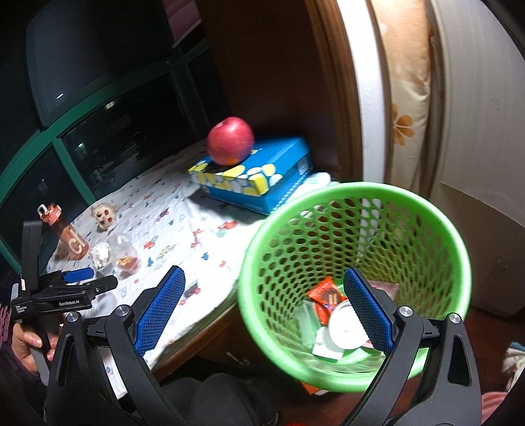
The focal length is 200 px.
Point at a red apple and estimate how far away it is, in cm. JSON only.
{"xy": [230, 139], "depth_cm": 32.0}
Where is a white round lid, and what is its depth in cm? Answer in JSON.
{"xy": [347, 332], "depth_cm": 28.9}
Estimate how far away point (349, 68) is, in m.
0.256
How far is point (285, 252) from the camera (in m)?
0.293
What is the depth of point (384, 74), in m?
0.407
